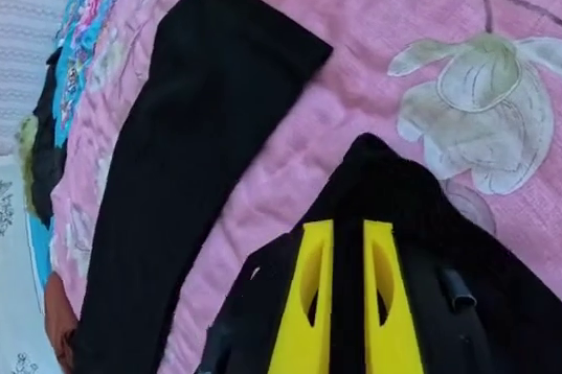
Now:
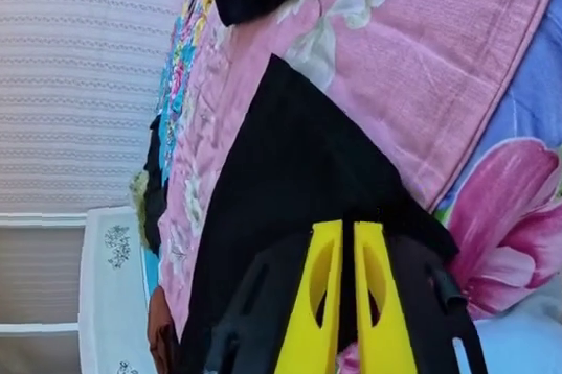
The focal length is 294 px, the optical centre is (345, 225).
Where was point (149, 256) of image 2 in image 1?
[36, 225]
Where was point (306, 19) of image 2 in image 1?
[446, 16]
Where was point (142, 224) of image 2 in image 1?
[29, 185]
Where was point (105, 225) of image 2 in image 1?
out of view
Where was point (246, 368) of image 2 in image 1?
on the gripper
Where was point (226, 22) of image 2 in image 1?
out of view
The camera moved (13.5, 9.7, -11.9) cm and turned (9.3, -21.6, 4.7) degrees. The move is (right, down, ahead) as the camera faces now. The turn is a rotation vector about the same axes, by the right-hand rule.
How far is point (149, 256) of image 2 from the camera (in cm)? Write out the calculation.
Match in image 1: (36, 225)
Lens distortion: too large to triangulate
Estimated depth ≈ 151.1 cm
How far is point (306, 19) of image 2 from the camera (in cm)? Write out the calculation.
Match in image 1: (446, 16)
Lens distortion: too large to triangulate
Estimated depth ≈ 24.1 cm
